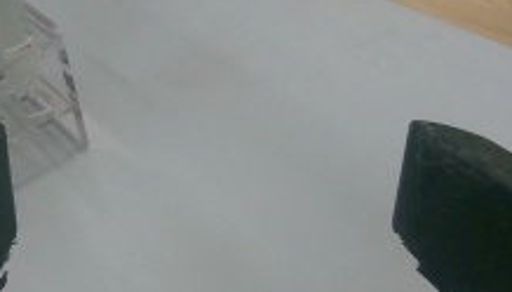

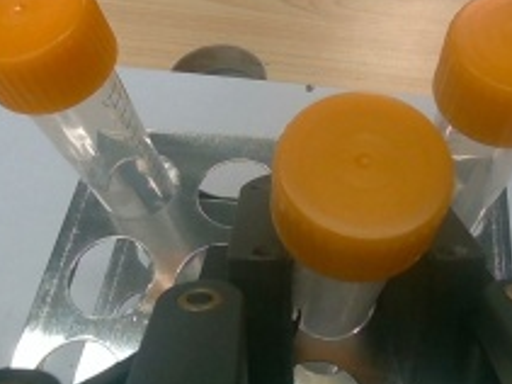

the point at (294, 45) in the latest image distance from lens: 28 cm
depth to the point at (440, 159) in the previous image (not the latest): 9 cm
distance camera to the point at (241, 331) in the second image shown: 7 cm
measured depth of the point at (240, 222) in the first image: 23 cm
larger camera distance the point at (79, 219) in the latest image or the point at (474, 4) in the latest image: the point at (79, 219) in the latest image
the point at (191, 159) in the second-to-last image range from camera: 26 cm
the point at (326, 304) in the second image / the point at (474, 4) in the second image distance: 5 cm
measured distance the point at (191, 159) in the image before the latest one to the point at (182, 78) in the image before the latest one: 6 cm
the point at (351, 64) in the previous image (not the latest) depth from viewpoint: 32 cm
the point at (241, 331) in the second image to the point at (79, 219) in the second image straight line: 7 cm
